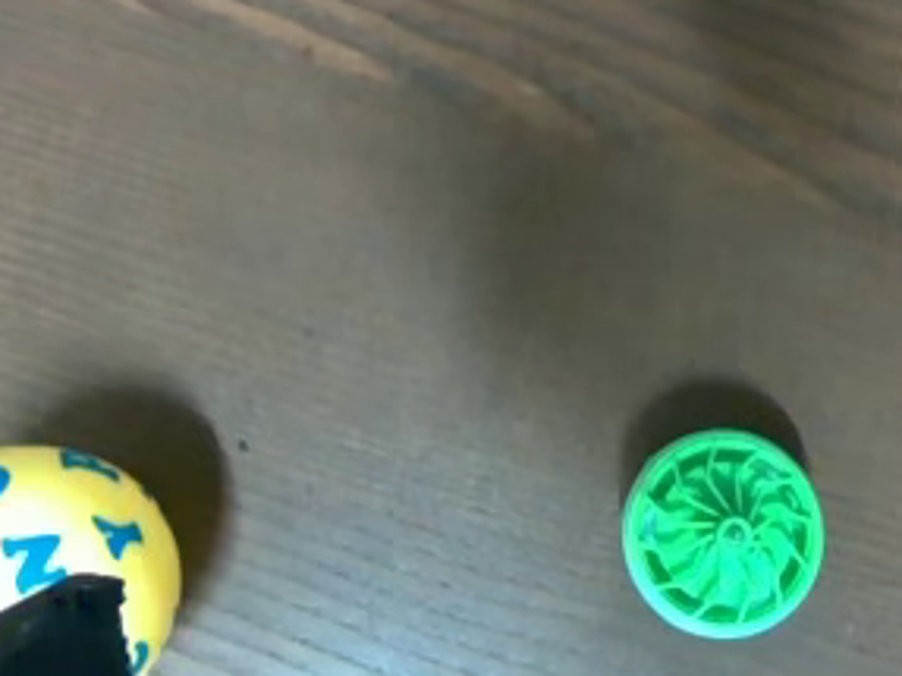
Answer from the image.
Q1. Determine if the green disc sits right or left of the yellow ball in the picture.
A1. right

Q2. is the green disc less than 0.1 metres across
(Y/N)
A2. Y

